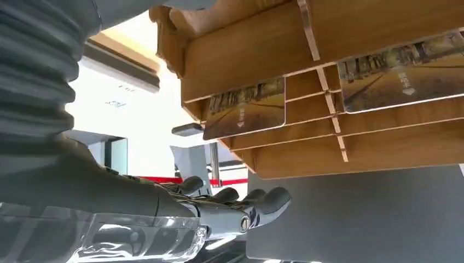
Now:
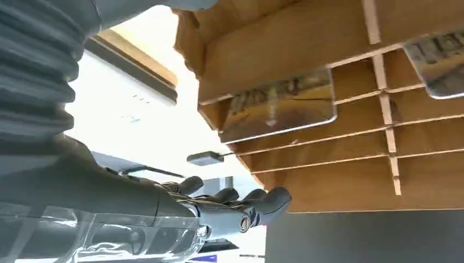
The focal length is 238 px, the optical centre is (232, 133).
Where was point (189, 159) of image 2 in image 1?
[173, 131]
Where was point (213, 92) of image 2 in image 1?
[194, 92]
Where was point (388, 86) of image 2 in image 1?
[329, 88]
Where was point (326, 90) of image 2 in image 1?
[281, 97]
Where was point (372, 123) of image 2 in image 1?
[322, 110]
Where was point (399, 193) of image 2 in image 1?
[346, 161]
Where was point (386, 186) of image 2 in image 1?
[337, 155]
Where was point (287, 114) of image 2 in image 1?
[252, 118]
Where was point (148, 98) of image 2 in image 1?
[132, 87]
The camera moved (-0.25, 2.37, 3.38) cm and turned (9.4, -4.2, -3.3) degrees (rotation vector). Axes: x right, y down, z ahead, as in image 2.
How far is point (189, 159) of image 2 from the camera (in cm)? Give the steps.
In image 1: (173, 131)
Lens distortion: small
With the camera's turn undone = (173, 131) rotated by (-9.4, 4.2, 3.3) degrees = (190, 167)
Disparity in y = 167 - 159 = 8 px, too small to triangulate
Depth by eye ~ 53.0 cm
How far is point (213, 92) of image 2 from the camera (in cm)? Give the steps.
In image 1: (194, 92)
Lens distortion: small
With the camera's turn undone = (194, 92) rotated by (-9.4, 4.2, 3.3) degrees = (213, 130)
Disparity in y = 130 - 92 = 38 px
Pixels from centre = 130 - 133 = -3 px
Depth = (focal length * move down - pixels from centre * move ahead) / disparity = (238 * 2.37 - (-3) * 3.38) / 38 = (564.06 - (-10.14)) / 38 = 574.2 / 38 = 15.1 cm
